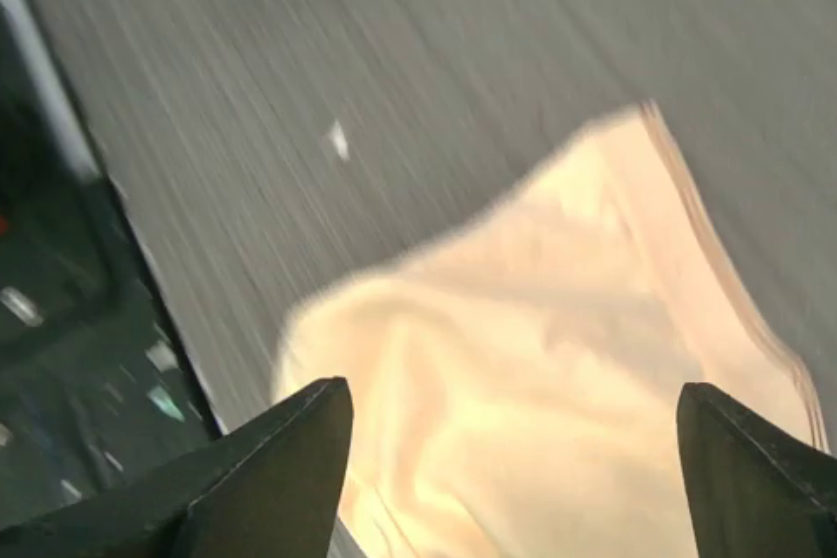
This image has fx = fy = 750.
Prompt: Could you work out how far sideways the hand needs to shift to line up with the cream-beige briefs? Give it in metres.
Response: Right: 0.011 m.

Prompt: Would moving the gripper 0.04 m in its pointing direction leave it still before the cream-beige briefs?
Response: Yep.

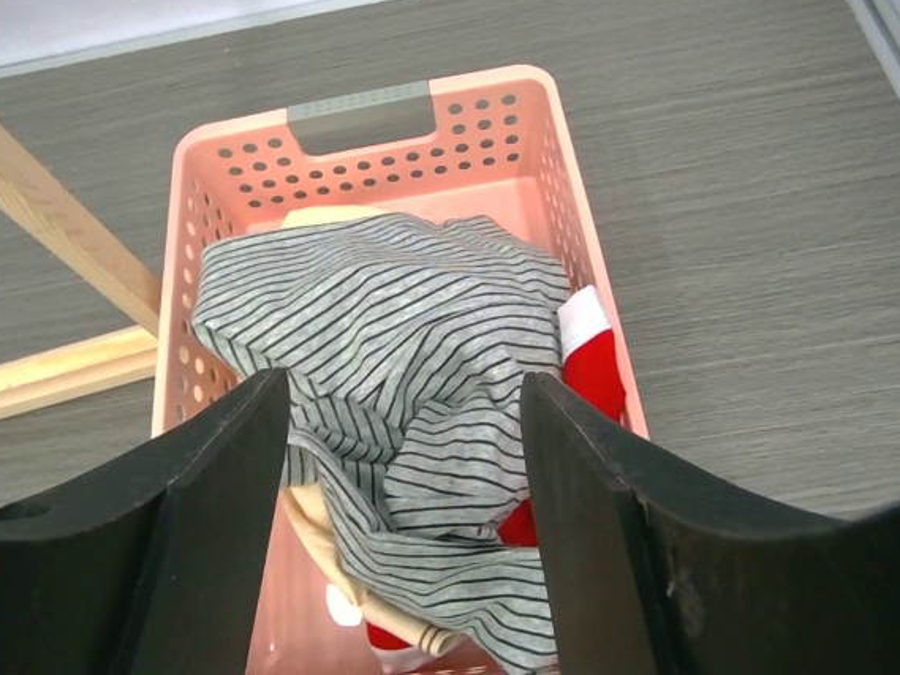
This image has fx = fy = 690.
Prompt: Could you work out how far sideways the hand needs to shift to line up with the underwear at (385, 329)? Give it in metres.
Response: Left: 0.009 m.

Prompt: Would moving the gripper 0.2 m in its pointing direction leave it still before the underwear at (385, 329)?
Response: Nope.

